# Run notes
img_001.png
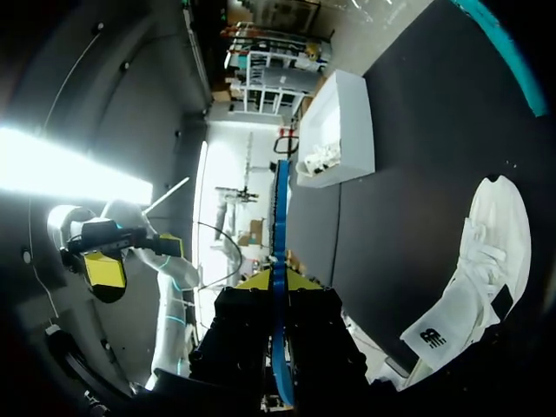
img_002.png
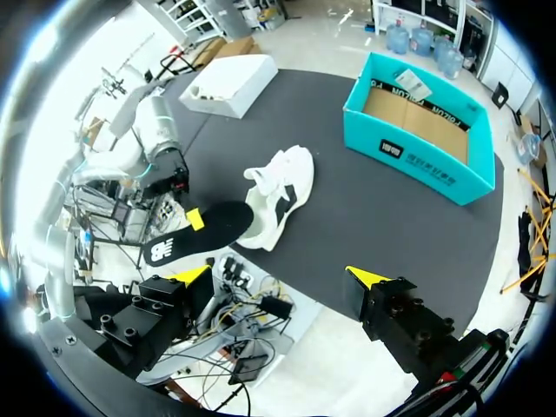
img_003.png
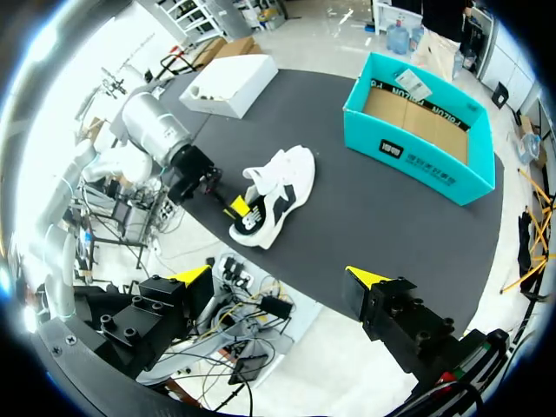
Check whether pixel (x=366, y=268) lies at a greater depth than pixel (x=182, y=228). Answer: No
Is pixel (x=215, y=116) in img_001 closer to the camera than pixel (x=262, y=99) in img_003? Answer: No
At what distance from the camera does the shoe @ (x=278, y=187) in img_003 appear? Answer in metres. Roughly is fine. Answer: 0.4m
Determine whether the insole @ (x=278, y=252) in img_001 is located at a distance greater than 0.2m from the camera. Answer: No
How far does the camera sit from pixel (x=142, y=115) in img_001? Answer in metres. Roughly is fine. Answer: 2.4m
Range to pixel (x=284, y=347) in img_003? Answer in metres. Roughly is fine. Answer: 0.8m
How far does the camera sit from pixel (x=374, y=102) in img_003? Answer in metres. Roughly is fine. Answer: 0.5m
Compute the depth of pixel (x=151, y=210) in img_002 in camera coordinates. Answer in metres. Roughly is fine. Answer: 1.7m
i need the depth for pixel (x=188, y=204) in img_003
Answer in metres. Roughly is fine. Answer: 0.6m
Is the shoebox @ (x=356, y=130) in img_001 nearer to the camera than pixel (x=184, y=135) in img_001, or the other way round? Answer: The shoebox @ (x=356, y=130) in img_001
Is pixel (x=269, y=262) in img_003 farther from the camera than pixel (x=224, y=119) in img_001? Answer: No
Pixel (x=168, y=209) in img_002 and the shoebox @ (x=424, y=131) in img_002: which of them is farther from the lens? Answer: Pixel (x=168, y=209) in img_002
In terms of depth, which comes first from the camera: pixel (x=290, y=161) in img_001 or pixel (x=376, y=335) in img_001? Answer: Pixel (x=376, y=335) in img_001
